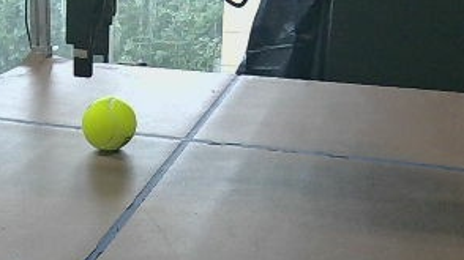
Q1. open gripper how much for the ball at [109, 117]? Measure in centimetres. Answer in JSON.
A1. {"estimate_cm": 6.8}

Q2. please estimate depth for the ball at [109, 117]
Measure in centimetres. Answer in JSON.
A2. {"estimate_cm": 88.7}

